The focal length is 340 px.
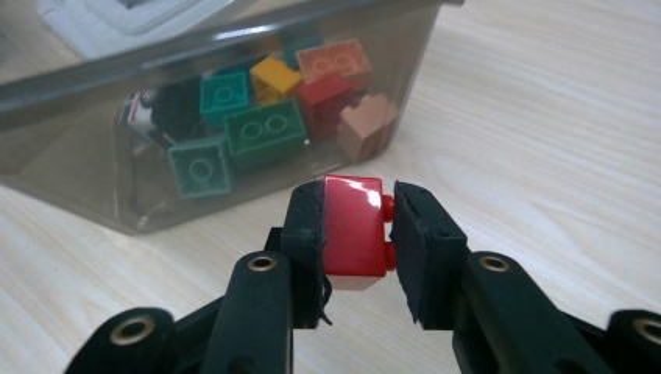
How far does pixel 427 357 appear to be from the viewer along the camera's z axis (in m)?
0.173

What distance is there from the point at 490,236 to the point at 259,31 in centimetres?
17.2

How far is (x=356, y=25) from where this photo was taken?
0.370 ft

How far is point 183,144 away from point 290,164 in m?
0.067

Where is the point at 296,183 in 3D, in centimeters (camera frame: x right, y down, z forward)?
(-2.2, -0.2, 22.3)

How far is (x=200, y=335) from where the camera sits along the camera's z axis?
6.5 cm

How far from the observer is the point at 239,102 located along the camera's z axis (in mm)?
135

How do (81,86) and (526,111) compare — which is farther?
(526,111)

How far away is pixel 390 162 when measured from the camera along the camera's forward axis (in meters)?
0.231

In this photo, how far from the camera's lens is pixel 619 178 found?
0.216 metres

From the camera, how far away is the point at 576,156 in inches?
8.87

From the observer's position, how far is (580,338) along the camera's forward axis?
51 millimetres

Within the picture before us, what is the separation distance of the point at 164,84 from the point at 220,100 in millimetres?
27

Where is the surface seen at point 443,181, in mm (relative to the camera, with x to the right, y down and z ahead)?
(74, -3, 222)

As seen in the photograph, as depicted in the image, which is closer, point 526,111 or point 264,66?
point 264,66

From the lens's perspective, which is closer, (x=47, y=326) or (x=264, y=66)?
(x=264, y=66)

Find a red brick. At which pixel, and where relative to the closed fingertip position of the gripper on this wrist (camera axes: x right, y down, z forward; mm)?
(354,229), offset (-1, 6, -11)

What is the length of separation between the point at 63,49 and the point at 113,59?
0.289 m
